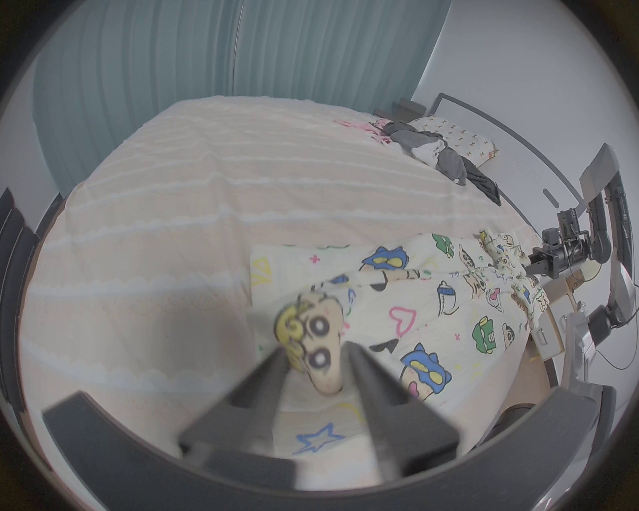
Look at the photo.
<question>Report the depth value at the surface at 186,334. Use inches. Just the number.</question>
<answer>3.8</answer>
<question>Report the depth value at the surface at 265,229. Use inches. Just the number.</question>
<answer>6.8</answer>
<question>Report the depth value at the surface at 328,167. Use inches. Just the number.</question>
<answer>11.2</answer>
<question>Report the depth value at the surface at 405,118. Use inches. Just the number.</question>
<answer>52.0</answer>
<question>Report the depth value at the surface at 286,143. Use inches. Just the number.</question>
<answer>12.7</answer>
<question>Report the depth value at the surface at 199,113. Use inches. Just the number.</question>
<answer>16.3</answer>
